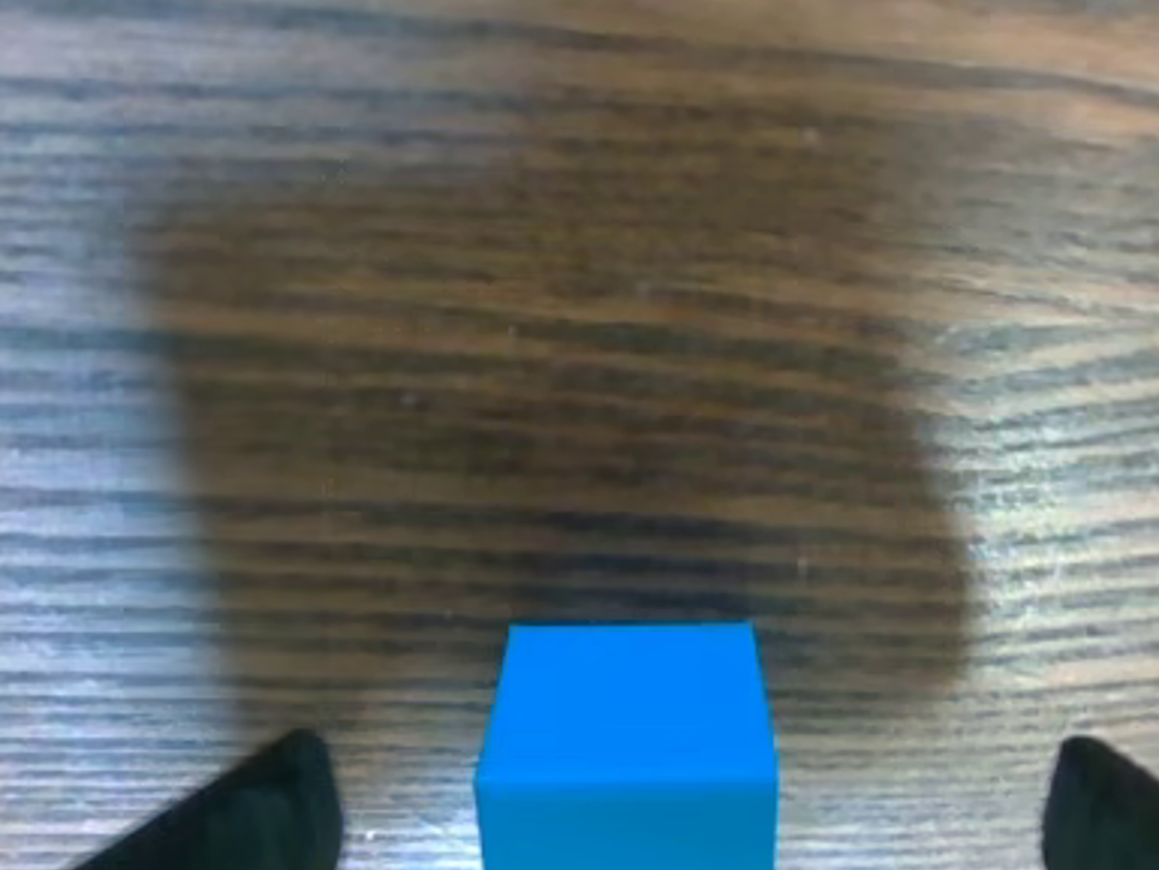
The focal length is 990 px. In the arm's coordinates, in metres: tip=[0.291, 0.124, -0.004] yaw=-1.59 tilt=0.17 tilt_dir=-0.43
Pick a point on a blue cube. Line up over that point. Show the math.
Blue cube: at (630, 802)
Going straight down, the gripper lands at: (700, 788)
Offset right in the image: about -0.006 m
Offset up in the image: about 0.009 m
Image right, in the arm's axes = (cos(yaw), sin(yaw)) = (cos(-1.59), sin(-1.59)) = (-0.019, -1.000)
Image up, in the arm's axes = (-sin(yaw), cos(yaw)) = (1.000, -0.019)
Move = offset right * image right + offset up * image up = -0.006 * (-0.019, -1.000) + 0.009 * (1.000, -0.019) = (0.009, 0.006) m
New position = tip + move = (0.291, 0.124) + (0.009, 0.006) = (0.300, 0.130) m
Distance to move = sqrt(0.009^2 + 0.006^2) = 0.011 m
Lined up already (within 0.02 m)? 0.011 < 0.02, so yes
